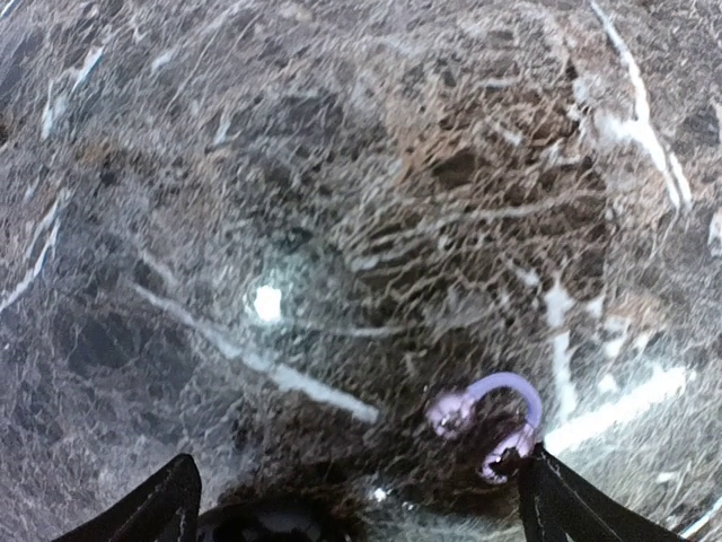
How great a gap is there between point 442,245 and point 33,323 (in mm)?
160

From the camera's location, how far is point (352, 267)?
10.0 cm

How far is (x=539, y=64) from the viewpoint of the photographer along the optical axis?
0.090m

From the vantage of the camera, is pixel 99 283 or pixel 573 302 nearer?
pixel 573 302

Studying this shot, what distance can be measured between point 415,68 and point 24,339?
0.598ft

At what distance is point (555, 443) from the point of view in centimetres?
9.3

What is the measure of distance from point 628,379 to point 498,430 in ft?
0.138

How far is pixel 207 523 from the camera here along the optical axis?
0.099m

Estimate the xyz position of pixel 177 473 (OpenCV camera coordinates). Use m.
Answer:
(-0.043, 0.050, 0.080)

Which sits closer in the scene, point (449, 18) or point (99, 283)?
point (449, 18)

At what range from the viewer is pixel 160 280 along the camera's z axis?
11.0 cm

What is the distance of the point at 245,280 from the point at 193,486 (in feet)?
0.198

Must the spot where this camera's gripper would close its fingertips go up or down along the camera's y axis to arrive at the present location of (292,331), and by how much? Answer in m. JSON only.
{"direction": "up", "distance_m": 0.038}

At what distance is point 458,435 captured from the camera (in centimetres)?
9.8

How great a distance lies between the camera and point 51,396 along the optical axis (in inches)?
4.80

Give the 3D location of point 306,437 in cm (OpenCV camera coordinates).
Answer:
(-1.3, 4.8, 10.4)

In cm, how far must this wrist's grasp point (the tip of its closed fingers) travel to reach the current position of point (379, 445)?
1.2

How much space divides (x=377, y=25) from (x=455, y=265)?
7.3 cm

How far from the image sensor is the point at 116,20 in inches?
4.40

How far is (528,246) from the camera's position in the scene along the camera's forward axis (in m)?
0.093

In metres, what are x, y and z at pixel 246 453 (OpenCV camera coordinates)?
(-0.032, 0.056, 0.107)

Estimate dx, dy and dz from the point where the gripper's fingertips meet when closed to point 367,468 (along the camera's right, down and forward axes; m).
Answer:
(0.002, 0.002, 0.009)

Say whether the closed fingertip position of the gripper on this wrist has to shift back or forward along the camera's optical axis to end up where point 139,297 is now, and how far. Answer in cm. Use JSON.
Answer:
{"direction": "forward", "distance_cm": 1.9}

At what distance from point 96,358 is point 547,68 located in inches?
6.84
